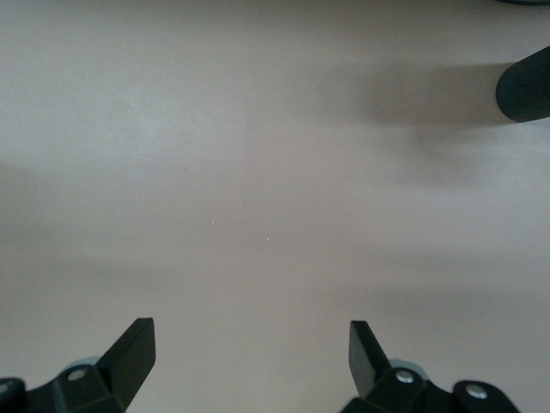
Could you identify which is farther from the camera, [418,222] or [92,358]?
[92,358]

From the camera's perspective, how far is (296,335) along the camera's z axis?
23.40 inches

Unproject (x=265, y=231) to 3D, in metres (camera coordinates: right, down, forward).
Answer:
(-0.019, 0.040, 0.576)

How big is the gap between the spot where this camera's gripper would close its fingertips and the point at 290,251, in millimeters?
416

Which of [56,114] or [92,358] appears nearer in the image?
[56,114]

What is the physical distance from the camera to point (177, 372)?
2.013 ft

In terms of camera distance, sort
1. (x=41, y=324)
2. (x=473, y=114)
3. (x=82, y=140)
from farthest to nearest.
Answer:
(x=41, y=324) > (x=82, y=140) > (x=473, y=114)

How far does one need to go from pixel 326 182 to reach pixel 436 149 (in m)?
0.191

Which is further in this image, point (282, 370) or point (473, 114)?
point (282, 370)

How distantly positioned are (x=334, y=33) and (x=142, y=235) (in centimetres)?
47.3

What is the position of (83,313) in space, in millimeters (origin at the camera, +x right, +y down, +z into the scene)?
(-358, 196, 610)

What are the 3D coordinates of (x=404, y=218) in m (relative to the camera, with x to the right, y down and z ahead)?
(0.216, 0.019, 0.563)

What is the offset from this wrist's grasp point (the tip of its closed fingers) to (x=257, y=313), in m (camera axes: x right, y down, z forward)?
(-0.024, 0.129, 0.430)

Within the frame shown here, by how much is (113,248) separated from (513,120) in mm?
714

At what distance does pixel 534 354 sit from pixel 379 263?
1.042ft

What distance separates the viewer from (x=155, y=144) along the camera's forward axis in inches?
22.42

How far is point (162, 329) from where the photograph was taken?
0.606m

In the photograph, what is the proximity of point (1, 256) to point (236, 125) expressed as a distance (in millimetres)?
498

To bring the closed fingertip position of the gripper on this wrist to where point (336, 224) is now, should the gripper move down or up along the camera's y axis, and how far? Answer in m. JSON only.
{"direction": "up", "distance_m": 0.030}

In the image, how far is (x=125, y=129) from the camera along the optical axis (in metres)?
0.569

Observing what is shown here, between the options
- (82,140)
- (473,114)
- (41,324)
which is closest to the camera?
(473,114)

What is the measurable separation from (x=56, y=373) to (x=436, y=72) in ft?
2.847

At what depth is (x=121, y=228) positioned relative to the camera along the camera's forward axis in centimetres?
58.9

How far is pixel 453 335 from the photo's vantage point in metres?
0.580

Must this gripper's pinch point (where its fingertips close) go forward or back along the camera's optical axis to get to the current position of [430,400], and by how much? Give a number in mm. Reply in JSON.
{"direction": "back", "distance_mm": 64}

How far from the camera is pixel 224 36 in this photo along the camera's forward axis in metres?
0.545

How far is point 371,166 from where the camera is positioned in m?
0.556
